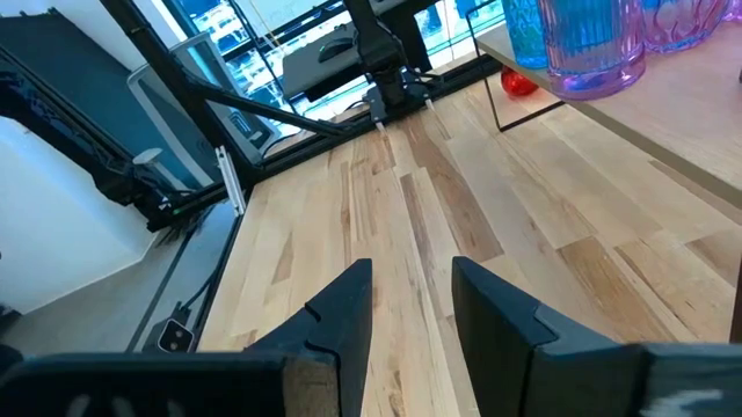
The gripper should point straight at the ribbed pink vase @ x=681, y=21. How far must it move in each in-plane direction? right by 19.7 centimeters, up by 8.8 centimeters
What is the depth gap between the gripper fingertips and the ribbed pink vase @ x=681, y=21, along the approach direction only? about 19.1 centimeters
